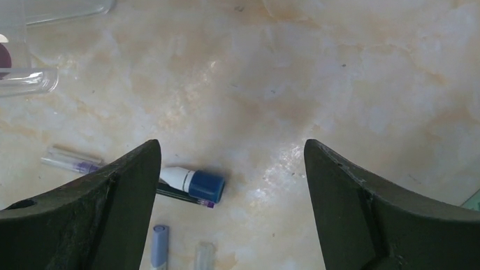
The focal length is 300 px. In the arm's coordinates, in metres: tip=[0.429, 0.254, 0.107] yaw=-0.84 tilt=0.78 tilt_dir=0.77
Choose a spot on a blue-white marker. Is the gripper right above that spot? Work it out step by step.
Blue-white marker: at (192, 182)
Where the gripper would land: (238, 121)
Error right in the image ~ -0.034 m
Error up in the image ~ -0.045 m
Image right, in the arm's axes = (cos(yaw), sin(yaw)) = (cos(-0.84), sin(-0.84)) = (0.667, -0.745)
Image up, in the arm's axes = (-sin(yaw), cos(yaw)) = (0.745, 0.667)
Move = error right * image right + error up * image up = -0.034 * (0.667, -0.745) + (-0.045) * (0.745, 0.667) = (-0.056, -0.005) m
New position = tip + move = (0.429, 0.254) + (-0.056, -0.005) = (0.373, 0.249) m
Distance to move = sqrt((-0.056)**2 + (-0.005)**2) = 0.056 m
Lined up (within 0.02 m)? 0.056 >= 0.02, so no
